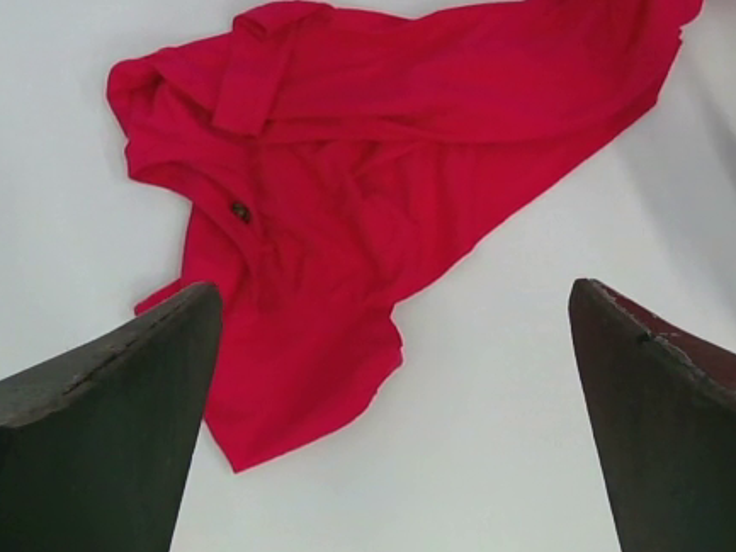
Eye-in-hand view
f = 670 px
Is the cloth located at [345, 150] on the left or right of the gripper as seen in the photo? Answer: left
What's the approach-axis offset to the cloth located at [345, 150] from the fingertips? In meters, please. Number only. Answer: 0.325
